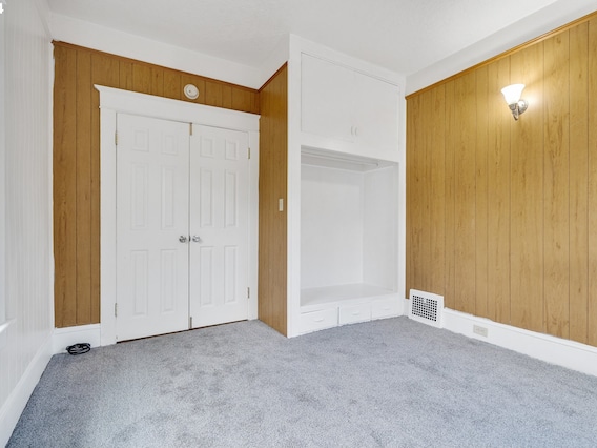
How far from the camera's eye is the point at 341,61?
317 centimetres

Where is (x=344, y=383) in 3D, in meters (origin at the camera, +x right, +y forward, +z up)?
(0.31, 2.05, -1.08)

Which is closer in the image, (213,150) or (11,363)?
(11,363)

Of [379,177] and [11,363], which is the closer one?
[11,363]

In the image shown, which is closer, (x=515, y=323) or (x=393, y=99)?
(x=515, y=323)

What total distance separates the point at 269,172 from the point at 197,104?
1006mm

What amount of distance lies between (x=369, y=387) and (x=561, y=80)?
2731 millimetres

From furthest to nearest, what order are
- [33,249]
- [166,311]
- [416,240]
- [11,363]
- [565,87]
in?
[416,240], [166,311], [565,87], [33,249], [11,363]

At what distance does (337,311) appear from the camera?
3.20m

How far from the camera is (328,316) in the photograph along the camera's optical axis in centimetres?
312

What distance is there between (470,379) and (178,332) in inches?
99.3

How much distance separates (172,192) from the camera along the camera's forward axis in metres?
2.96

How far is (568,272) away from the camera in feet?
7.74

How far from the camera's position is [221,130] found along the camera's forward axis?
322 cm

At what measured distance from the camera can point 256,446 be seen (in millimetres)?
1455

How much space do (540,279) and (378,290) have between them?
1616 millimetres

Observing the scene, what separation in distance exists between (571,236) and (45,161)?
4.10 metres

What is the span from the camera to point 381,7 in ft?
8.16

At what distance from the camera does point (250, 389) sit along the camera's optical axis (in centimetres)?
195

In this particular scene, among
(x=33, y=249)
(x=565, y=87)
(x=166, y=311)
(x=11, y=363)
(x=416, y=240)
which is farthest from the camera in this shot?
(x=416, y=240)

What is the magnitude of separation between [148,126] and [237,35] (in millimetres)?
1198

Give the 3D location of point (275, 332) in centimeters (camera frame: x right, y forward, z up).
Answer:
(-23, 298, -108)

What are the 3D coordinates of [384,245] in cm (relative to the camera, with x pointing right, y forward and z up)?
(109, 388, -27)
